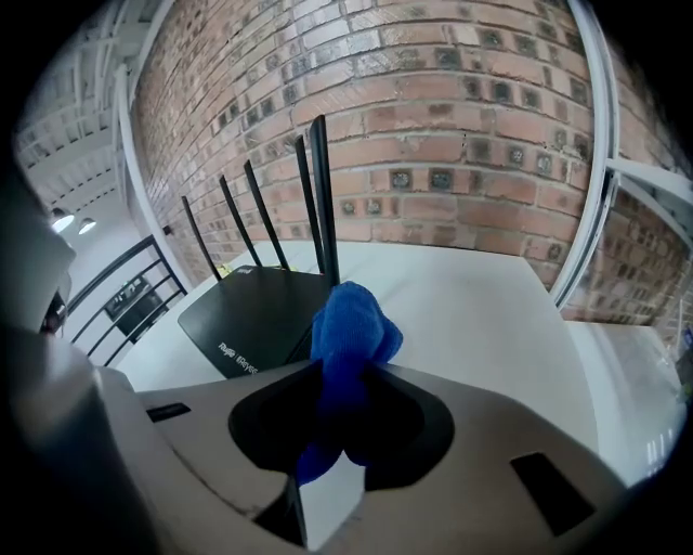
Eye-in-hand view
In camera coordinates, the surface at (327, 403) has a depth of 8.2cm.
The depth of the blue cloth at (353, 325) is 10.1cm.
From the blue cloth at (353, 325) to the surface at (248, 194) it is 61.3cm.
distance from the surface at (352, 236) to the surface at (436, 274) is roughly 24.5cm
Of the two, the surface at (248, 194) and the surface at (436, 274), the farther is the surface at (248, 194).
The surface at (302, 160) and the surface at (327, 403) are 23.7cm apart.
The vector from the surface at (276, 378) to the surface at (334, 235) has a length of 11.5cm.
